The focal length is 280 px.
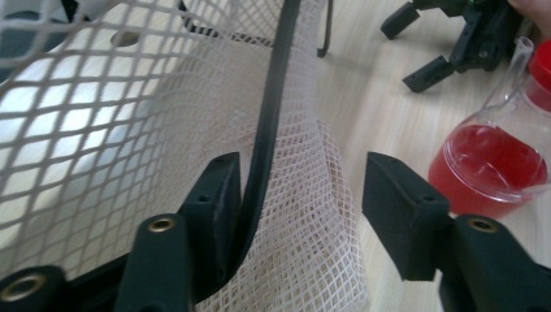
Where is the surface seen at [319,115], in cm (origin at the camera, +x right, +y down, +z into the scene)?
(4.5, -4.0, 28.1)

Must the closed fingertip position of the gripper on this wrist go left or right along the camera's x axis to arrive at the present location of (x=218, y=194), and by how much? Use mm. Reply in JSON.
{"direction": "left", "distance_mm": 26}

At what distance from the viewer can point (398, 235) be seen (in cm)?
7.9

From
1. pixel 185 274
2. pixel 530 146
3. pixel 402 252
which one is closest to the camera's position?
pixel 185 274

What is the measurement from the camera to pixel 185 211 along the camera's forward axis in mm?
72

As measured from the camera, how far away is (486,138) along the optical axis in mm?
175

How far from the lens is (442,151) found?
8.10 inches

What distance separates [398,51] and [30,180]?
41.0cm

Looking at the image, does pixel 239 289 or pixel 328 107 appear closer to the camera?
pixel 239 289

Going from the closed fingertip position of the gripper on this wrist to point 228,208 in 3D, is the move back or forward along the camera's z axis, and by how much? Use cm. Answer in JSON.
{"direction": "back", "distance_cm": 2.9}

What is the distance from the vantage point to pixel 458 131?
0.20 meters

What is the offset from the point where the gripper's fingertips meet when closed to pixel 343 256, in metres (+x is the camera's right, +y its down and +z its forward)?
(0.038, 0.064, 0.083)

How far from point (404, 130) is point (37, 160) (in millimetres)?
358

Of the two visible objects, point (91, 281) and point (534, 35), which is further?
point (534, 35)

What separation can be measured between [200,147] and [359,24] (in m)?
0.26

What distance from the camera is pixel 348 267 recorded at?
0.630 feet

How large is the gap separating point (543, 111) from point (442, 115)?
0.435ft

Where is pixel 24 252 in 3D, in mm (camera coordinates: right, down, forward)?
(-197, 77, 220)

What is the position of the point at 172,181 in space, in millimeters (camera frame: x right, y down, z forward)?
(-94, 24, 258)

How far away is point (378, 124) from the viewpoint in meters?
0.27

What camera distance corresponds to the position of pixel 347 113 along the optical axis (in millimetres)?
280

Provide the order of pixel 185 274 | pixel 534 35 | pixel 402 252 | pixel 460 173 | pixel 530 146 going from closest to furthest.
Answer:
pixel 185 274, pixel 402 252, pixel 530 146, pixel 460 173, pixel 534 35

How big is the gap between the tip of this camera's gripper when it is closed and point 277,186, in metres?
0.10

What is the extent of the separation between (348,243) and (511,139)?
0.12m

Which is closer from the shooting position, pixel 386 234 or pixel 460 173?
pixel 386 234

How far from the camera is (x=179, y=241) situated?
63 millimetres

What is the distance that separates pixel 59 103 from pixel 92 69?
59mm
